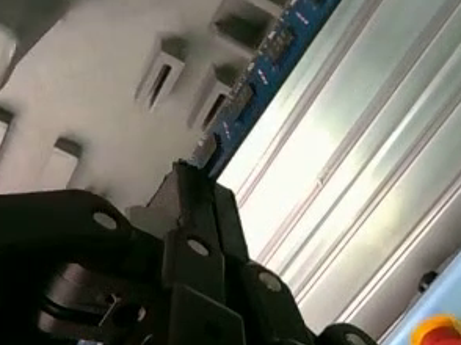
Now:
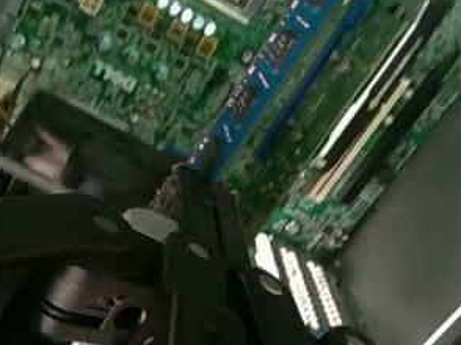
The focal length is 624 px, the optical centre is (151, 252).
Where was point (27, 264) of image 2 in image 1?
on the gripper
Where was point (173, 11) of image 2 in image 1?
out of view
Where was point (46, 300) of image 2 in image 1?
moved
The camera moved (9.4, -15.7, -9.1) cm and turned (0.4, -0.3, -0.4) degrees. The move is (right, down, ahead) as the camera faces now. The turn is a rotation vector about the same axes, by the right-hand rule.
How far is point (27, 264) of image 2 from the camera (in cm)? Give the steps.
Same point in image 1: it moves with the camera, so can't triangulate
Estimated depth ~ 10.1 cm
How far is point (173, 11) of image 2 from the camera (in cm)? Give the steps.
Same point in image 1: out of view, so can't triangulate
Estimated depth ~ 33.4 cm
